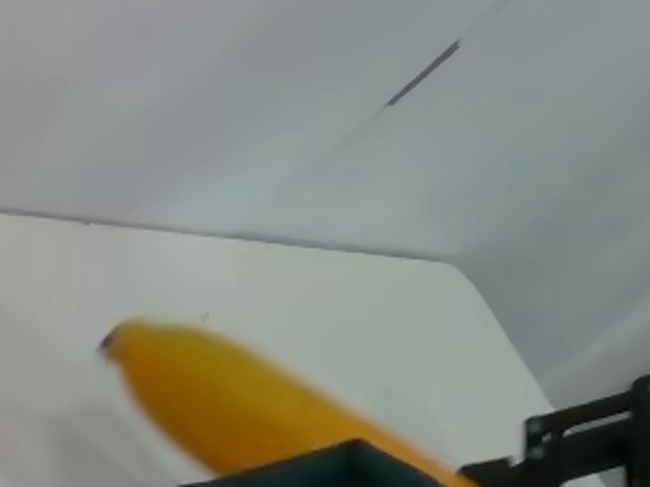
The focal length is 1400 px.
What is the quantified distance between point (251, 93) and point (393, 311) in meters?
0.243

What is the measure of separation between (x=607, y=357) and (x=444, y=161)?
710 mm

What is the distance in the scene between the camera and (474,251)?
2.918ft

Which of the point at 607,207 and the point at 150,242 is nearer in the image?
the point at 150,242

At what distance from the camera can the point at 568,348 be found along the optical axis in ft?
4.142

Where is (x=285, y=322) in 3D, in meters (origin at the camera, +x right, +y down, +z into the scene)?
(-0.019, 0.038, 0.670)

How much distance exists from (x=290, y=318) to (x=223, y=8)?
0.209 meters

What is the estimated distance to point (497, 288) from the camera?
3.230ft

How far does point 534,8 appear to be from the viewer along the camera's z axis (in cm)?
62.7

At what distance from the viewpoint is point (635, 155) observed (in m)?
0.884

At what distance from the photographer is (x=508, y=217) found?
0.864 m

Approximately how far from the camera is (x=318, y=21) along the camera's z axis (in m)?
0.545

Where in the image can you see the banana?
(244, 405)

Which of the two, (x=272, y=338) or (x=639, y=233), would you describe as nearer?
(x=272, y=338)

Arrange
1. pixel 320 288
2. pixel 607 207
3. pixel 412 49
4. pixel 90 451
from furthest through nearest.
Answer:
pixel 607 207 > pixel 320 288 > pixel 412 49 > pixel 90 451

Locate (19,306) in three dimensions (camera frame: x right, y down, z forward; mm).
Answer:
(-111, 23, 520)

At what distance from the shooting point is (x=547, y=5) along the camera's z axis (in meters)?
0.634

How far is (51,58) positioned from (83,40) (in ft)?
0.040
